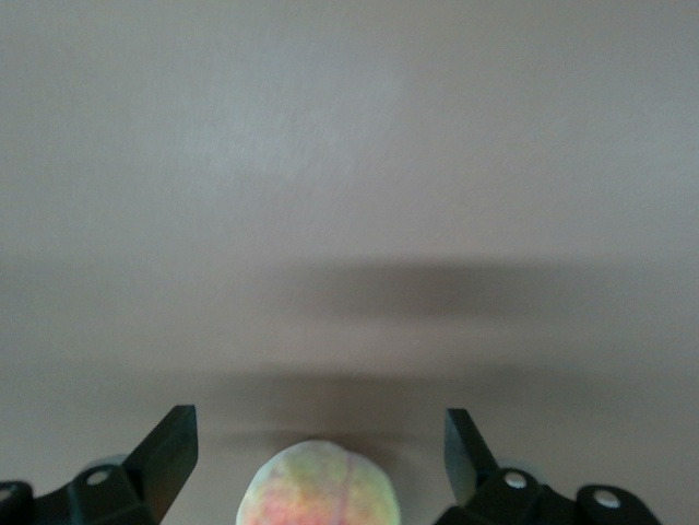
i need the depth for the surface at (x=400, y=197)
The distance between the lens and the surface at (x=400, y=197) is 0.226 metres.

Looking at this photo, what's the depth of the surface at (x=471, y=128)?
The depth of the surface at (x=471, y=128) is 0.221 metres.

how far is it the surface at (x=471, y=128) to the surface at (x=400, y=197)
The direct distance between the surface at (x=471, y=128) and the surface at (x=400, y=197) works out to 0.051 metres.

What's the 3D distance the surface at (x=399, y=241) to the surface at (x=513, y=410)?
Measured point to point, the surface at (x=399, y=241) and the surface at (x=513, y=410) are 0.117 metres apart.

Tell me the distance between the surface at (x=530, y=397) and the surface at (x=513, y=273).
Measured in 3D, the distance from the surface at (x=530, y=397) to the surface at (x=513, y=273) is 0.072 metres.

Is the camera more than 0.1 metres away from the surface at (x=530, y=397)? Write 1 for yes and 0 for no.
1

